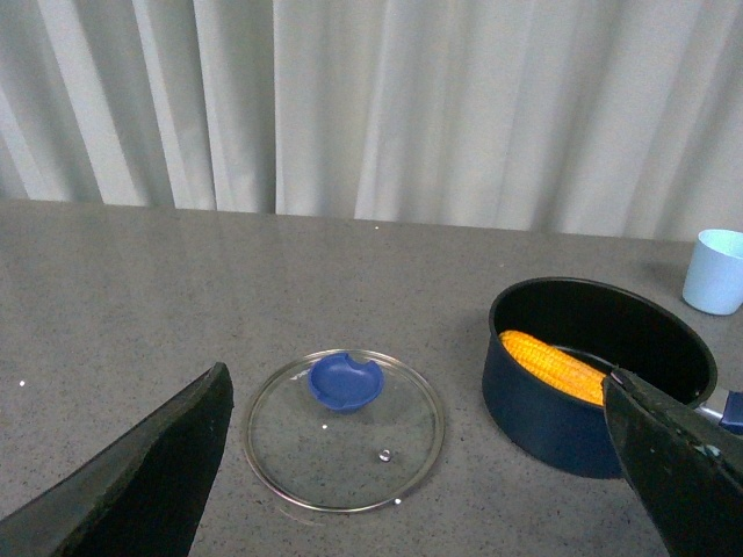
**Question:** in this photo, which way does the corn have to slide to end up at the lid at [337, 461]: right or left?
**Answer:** left

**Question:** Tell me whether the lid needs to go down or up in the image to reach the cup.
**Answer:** up

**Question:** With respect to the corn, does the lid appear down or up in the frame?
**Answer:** down

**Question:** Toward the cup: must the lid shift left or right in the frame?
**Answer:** right

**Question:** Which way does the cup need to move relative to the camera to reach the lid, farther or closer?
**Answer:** closer

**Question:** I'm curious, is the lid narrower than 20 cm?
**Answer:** Yes

